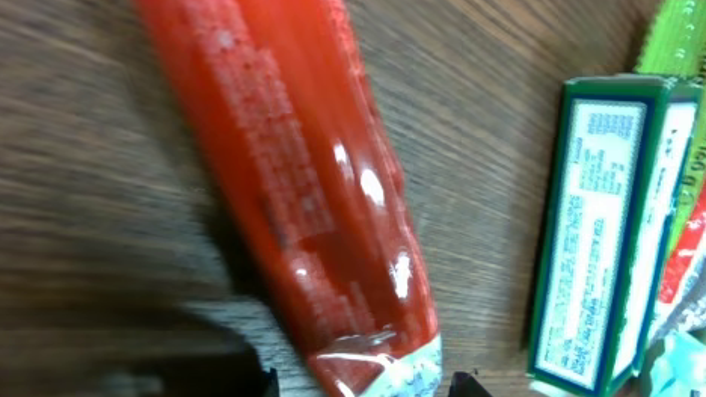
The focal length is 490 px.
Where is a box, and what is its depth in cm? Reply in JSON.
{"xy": [628, 110], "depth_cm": 12.4}
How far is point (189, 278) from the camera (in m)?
0.079
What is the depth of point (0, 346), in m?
0.064
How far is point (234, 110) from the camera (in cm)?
6.6
